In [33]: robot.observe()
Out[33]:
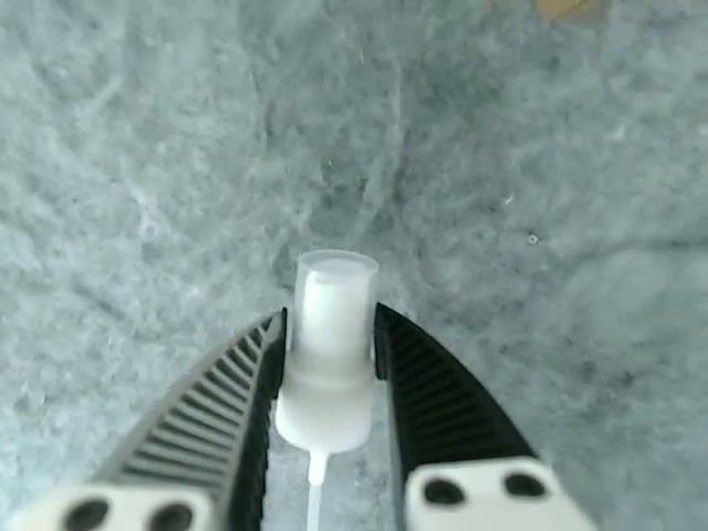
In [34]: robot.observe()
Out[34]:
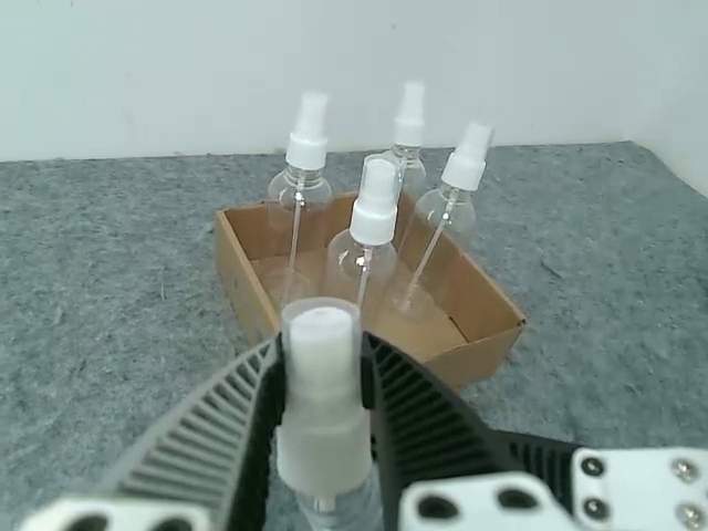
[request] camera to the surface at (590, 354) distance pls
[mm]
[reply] about 367 millimeters
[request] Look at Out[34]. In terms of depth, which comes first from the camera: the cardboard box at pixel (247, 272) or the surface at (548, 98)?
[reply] the cardboard box at pixel (247, 272)
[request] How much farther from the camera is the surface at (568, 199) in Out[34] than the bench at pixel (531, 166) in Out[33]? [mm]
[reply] 374 millimeters
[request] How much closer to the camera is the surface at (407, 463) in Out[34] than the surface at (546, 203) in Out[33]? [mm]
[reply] 80 millimeters
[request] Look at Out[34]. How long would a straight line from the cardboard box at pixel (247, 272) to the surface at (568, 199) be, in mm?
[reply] about 384 millimeters
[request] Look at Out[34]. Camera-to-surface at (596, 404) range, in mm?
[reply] about 334 millimeters
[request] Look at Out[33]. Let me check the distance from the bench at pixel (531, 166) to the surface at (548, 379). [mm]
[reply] about 72 millimeters
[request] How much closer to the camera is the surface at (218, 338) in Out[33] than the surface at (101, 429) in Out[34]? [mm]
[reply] 84 millimeters
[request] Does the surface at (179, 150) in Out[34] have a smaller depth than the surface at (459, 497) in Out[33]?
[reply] no
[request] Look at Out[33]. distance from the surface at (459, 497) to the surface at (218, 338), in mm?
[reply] about 118 millimeters
